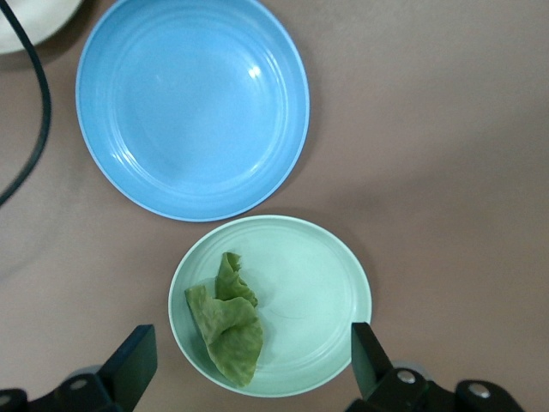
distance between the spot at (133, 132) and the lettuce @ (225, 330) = 203 mm
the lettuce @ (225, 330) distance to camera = 320 mm
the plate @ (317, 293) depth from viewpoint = 334 mm
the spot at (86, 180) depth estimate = 317 mm
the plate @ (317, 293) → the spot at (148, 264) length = 173 mm
